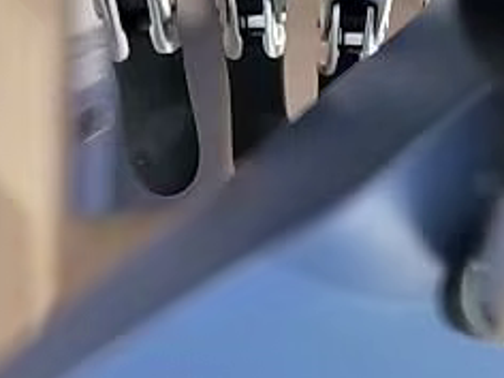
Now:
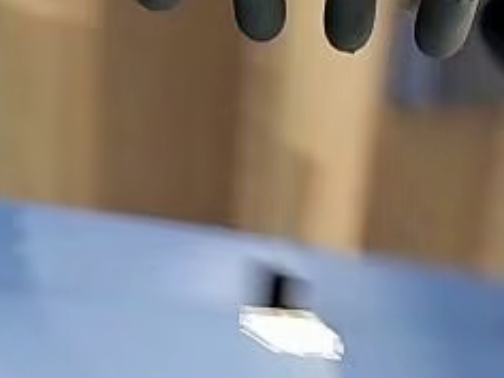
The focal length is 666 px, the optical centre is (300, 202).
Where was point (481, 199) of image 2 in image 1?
hidden
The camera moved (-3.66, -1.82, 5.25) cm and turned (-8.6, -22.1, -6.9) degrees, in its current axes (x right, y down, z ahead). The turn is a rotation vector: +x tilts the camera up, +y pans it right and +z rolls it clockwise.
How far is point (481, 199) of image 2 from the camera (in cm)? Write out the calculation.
In image 1: hidden, so can't triangulate
Estimated depth ≈ 64.7 cm
